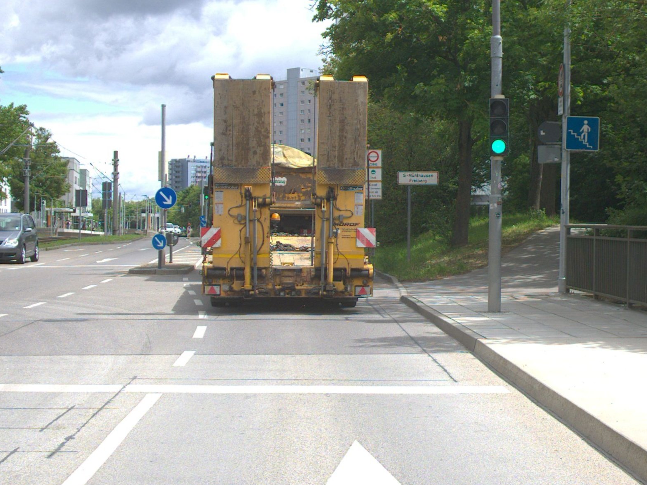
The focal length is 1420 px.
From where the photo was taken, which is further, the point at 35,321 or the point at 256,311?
the point at 256,311

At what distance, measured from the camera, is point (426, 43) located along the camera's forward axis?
34273mm

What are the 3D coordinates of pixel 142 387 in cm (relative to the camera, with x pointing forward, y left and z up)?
(1273, 162, -129)

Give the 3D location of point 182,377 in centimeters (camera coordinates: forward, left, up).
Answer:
(1342, 133, -126)

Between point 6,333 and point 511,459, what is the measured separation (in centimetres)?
1033

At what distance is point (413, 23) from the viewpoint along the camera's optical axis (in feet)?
111

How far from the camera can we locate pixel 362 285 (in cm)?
2059

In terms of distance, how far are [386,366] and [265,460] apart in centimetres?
563

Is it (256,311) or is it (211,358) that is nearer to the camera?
(211,358)

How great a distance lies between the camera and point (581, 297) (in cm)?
2377

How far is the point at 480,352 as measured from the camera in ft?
51.6

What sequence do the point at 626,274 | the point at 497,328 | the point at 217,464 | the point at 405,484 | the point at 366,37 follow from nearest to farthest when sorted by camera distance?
the point at 405,484 < the point at 217,464 < the point at 497,328 < the point at 626,274 < the point at 366,37

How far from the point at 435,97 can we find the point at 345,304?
43.0ft

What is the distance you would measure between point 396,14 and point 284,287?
49.0ft

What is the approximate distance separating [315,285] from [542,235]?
56.5 ft

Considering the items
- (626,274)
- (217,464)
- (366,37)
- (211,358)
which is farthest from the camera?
(366,37)

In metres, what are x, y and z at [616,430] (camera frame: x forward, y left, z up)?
(9.22, -1.91, -1.22)

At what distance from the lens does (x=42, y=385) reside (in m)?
12.8

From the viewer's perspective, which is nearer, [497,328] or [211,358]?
[211,358]

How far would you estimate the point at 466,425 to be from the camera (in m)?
10.5

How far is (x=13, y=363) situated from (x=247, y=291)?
6244 millimetres

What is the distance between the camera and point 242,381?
1317 cm

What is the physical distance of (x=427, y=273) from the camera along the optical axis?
3240 centimetres
